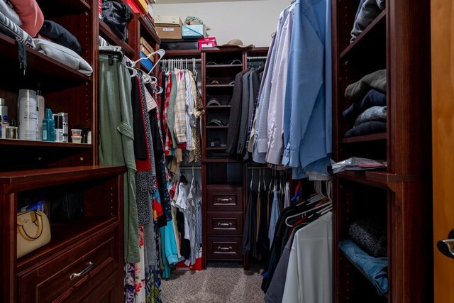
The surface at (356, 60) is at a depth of 5.1 ft.
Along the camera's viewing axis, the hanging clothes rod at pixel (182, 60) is 10.9 ft out.
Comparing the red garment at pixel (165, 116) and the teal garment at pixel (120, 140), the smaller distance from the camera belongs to the teal garment.
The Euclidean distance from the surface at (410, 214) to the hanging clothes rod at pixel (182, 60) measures 9.2 ft.
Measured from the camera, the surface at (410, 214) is 3.4 ft away.
